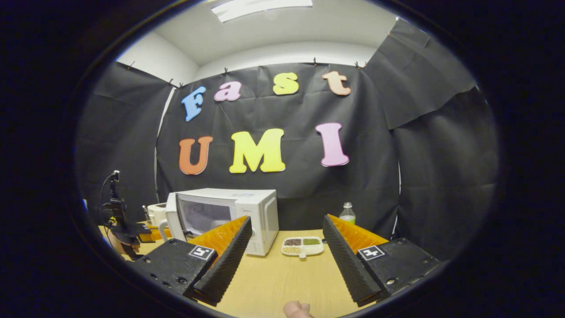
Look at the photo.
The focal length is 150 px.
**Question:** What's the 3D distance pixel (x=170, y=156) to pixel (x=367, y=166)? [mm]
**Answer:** Roughly 1371 mm.

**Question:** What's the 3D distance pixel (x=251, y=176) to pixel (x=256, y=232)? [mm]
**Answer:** Roughly 460 mm.

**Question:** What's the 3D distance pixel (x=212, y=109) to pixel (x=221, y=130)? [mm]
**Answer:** Roughly 223 mm.

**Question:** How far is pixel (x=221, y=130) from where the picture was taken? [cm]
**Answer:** Roughly 90.7 cm.

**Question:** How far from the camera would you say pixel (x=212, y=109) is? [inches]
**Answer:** Roughly 36.1 in.

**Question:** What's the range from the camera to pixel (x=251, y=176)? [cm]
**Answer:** Roughly 82.7 cm.

